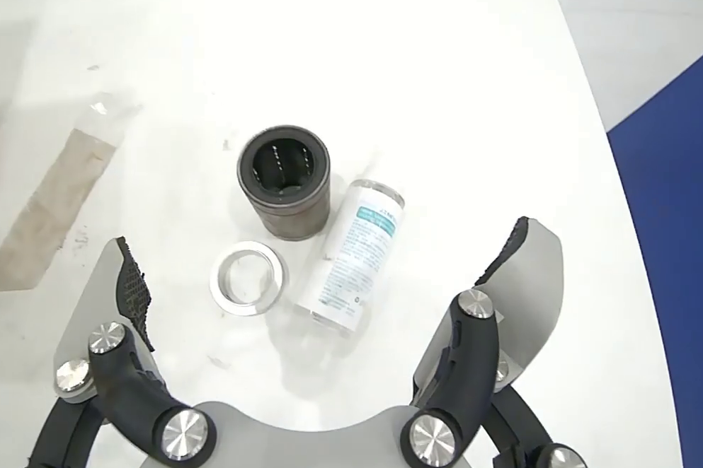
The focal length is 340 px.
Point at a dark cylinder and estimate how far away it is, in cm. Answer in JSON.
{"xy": [285, 163], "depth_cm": 21.3}
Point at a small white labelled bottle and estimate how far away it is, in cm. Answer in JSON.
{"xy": [335, 293], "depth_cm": 19.0}
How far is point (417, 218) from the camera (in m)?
0.243
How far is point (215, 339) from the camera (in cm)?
22.2
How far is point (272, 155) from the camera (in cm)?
20.3
